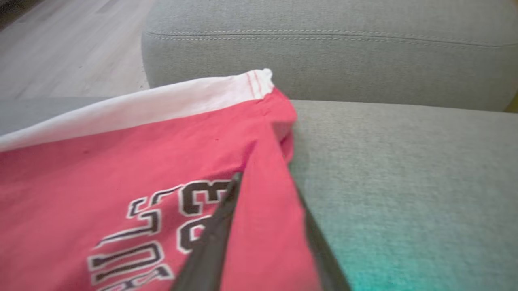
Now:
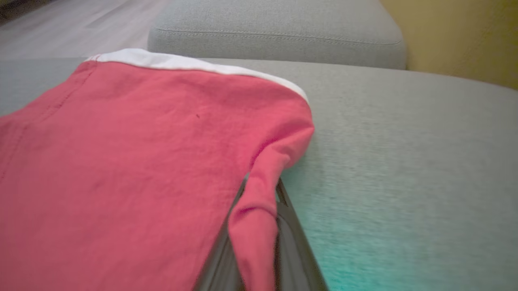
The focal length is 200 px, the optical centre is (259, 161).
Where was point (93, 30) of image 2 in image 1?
[105, 15]
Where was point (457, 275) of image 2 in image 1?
out of view
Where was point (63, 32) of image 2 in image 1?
[75, 21]
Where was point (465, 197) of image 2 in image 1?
out of view
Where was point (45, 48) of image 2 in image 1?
[58, 40]
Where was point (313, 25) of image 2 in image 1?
[386, 15]
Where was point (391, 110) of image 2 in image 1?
out of view
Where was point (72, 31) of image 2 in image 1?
[84, 18]
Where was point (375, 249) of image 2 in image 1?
out of view
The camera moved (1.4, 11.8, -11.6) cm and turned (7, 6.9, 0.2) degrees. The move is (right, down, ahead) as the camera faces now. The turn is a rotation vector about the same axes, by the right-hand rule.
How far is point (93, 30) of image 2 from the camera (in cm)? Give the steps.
Same point in image 1: (105, 15)
Lens distortion: too large to triangulate
Depth by eye ≈ 120.4 cm
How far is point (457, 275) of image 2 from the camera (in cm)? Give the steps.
Same point in image 1: out of view, so can't triangulate
Depth by eye ≈ 9.4 cm
